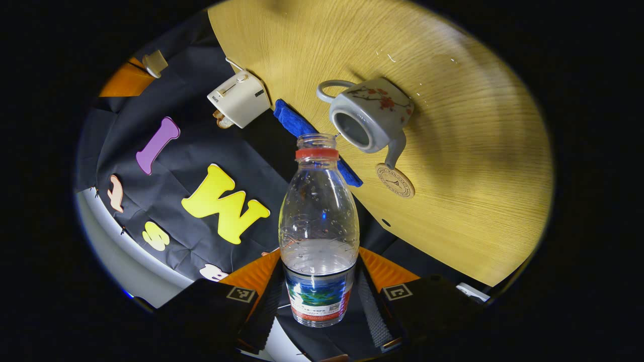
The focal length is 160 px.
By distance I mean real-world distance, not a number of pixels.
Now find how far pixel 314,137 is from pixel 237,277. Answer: 11.3 centimeters
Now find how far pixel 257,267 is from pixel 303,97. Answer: 34.5 centimeters
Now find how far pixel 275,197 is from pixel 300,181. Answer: 55.4 centimeters
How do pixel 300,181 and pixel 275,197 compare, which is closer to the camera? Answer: Pixel 300,181
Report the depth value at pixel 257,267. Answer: 9.3 centimeters
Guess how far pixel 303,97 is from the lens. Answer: 29.7 centimeters
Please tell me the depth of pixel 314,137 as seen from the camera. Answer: 9.5 centimeters
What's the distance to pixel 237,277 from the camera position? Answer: 7.6 centimeters
